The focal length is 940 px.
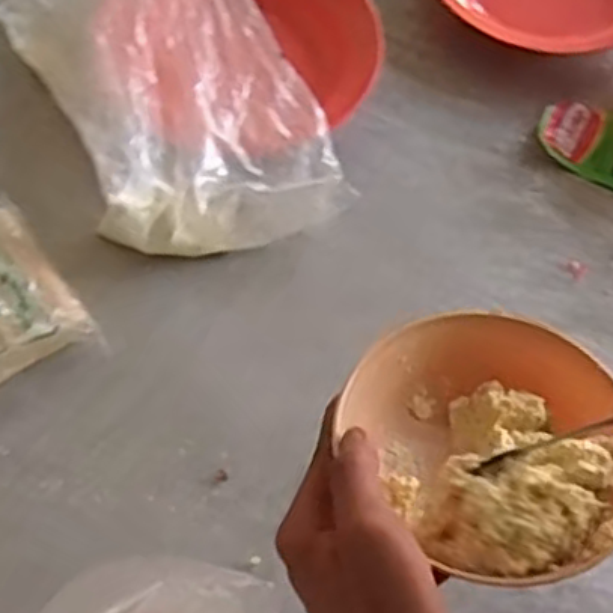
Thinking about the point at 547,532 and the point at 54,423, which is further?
the point at 54,423

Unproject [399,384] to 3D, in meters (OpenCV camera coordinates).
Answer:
(0.047, 0.040, 0.474)

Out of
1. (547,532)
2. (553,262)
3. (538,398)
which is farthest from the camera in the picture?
(553,262)

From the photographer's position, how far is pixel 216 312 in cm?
65.0

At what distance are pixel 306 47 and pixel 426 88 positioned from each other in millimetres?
101

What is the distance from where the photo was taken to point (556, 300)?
672 millimetres

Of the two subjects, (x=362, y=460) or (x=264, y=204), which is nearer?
(x=362, y=460)

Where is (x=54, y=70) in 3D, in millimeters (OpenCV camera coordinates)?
(-184, -174, 728)

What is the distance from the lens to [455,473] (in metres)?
0.414

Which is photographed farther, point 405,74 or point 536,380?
point 405,74

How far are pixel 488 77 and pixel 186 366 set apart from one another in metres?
0.352

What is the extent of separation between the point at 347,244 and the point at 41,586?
0.300 metres

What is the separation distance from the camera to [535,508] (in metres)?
0.407

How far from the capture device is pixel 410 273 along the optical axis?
2.209 ft

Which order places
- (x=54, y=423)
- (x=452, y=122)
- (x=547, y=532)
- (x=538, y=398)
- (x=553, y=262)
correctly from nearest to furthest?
(x=547, y=532), (x=538, y=398), (x=54, y=423), (x=553, y=262), (x=452, y=122)

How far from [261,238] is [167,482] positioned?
0.184 metres

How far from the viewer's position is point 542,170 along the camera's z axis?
0.714 metres

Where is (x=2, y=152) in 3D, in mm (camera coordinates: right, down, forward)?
(-214, -108, 700)

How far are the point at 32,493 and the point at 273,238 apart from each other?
233 millimetres

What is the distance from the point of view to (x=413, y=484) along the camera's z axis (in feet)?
1.479

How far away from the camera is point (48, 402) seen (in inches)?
24.40

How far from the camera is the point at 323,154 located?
67.8 cm

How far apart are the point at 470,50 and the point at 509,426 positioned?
42.1 centimetres
